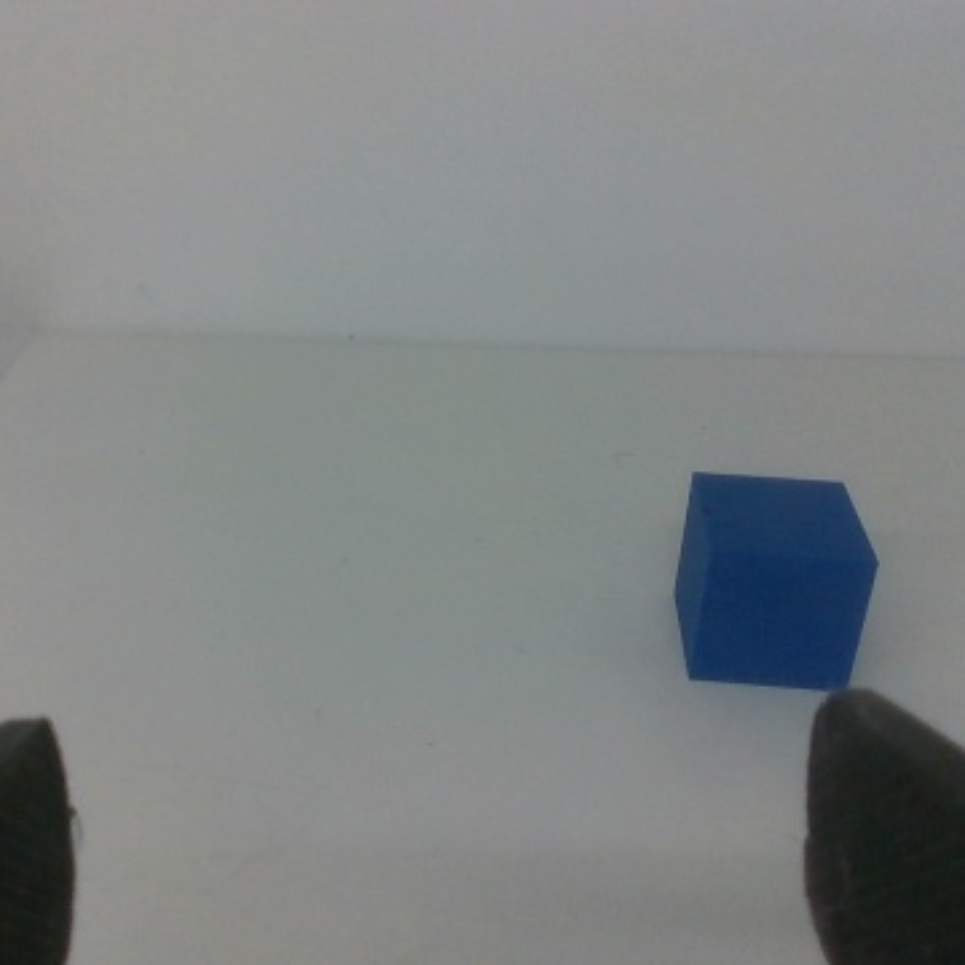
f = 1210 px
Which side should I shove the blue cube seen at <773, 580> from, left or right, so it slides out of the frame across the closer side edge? Left
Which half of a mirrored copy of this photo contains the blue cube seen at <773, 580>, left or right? Left
